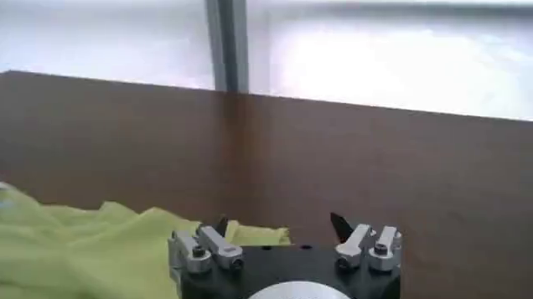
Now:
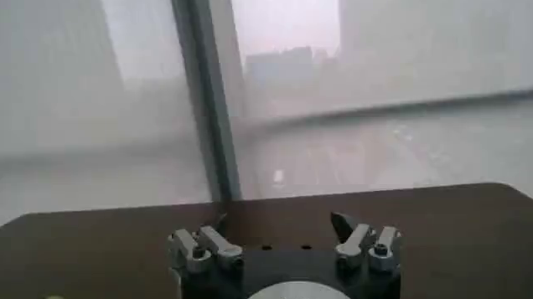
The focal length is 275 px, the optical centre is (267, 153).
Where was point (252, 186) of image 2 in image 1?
[262, 75]
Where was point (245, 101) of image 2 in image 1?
out of view
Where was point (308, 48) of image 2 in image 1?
out of view
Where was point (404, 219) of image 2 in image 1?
[431, 143]
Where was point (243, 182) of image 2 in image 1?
[252, 70]
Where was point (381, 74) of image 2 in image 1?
out of view
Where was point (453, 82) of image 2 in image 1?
out of view
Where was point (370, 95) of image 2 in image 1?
out of view
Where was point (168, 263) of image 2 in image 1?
[156, 148]
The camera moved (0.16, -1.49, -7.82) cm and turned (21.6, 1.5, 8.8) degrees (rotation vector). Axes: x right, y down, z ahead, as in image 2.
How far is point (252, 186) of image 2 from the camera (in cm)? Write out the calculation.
Same point in image 1: (262, 75)
Lens distortion: small
With the camera's turn undone = (262, 75) rotated by (-21.6, -1.5, -8.8) degrees = (251, 183)
Parallax in y = 183 − 186 = -3 px, too small to triangulate
Depth ≈ 84.4 cm
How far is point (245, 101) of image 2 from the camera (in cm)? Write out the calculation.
Same point in image 1: out of view, so can't triangulate
Depth ≈ 76.5 cm
